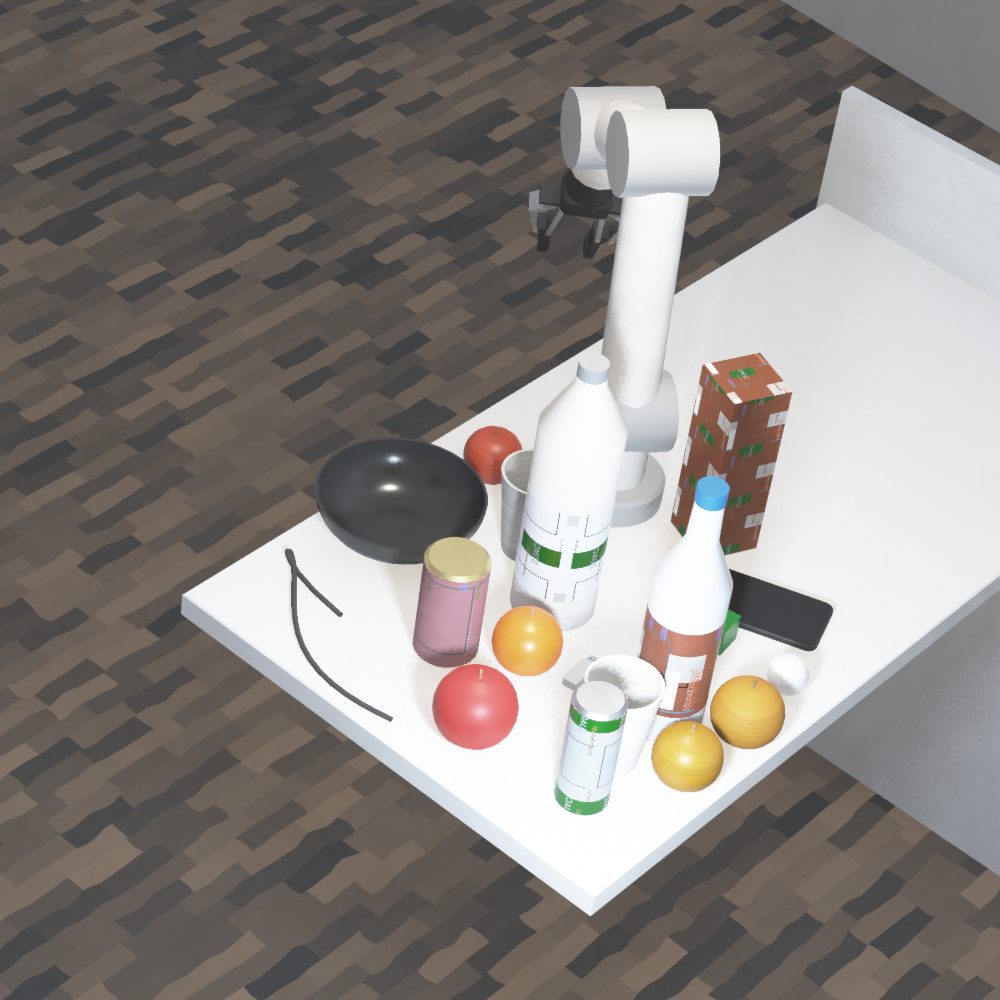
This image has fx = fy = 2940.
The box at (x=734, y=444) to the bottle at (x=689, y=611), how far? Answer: Roughly 0.29 m in a straight line.
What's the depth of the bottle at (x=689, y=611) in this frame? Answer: 2.75 m from the camera.
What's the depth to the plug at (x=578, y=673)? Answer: The plug at (x=578, y=673) sits about 2.92 m away.
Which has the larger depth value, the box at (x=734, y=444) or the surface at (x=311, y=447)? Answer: The more distant is the surface at (x=311, y=447).
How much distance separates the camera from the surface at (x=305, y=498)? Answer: Its depth is about 4.37 m.
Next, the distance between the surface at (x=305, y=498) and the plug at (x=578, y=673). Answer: Approximately 1.50 m.
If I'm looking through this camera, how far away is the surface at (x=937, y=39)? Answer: About 5.41 m from the camera.
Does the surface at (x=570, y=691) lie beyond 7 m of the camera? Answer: No
